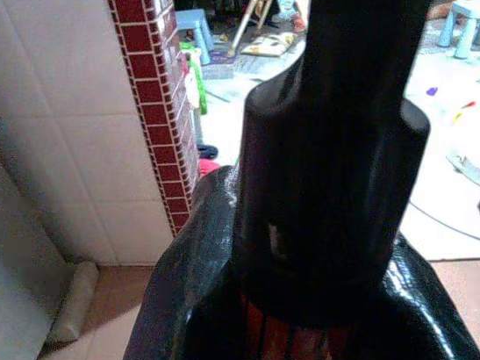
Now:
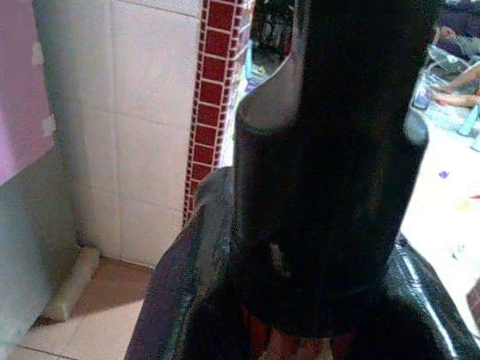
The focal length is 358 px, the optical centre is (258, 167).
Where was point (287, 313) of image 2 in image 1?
on the gripper
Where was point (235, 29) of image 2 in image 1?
out of view
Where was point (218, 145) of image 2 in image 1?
[172, 120]
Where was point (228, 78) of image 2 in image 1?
[156, 44]
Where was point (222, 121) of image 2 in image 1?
[167, 94]
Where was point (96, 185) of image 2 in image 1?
[66, 198]
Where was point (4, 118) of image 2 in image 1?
out of view
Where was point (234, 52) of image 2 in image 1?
[153, 12]
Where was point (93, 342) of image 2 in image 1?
[109, 353]
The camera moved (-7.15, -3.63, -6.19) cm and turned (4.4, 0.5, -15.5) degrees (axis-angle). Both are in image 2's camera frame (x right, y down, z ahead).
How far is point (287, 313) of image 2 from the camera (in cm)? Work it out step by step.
Match in image 1: it moves with the camera, so can't triangulate
Depth ≈ 5.8 cm
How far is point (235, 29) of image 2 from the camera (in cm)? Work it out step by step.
Match in image 1: out of view, so can't triangulate
Depth ≈ 67.5 cm
